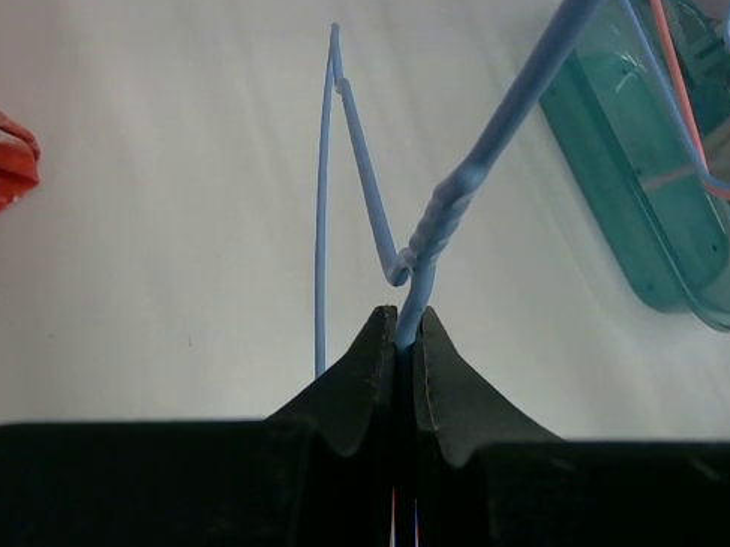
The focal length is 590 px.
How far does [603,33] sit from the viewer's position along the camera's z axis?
0.636 meters

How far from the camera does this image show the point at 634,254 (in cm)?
56.7

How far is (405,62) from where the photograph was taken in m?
0.557

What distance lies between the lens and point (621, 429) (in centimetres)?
54.5

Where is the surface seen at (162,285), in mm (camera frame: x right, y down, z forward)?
(-143, 8, 424)

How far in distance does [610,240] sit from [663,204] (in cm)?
11.4

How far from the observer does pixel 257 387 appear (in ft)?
1.416

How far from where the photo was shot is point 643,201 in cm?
52.2

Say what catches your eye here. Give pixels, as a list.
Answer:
- blue hanger (513,99)

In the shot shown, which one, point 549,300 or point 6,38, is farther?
point 549,300

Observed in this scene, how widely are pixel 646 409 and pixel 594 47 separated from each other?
40.1 cm

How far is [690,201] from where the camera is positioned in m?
0.665

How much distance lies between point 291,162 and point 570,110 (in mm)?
289

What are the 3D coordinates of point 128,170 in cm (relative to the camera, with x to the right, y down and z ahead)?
(-17.3, -7.6, 43.5)

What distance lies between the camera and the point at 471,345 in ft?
1.662

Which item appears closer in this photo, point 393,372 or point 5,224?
point 393,372

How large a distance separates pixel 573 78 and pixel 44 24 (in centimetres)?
45.6

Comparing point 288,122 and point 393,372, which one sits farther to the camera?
point 288,122
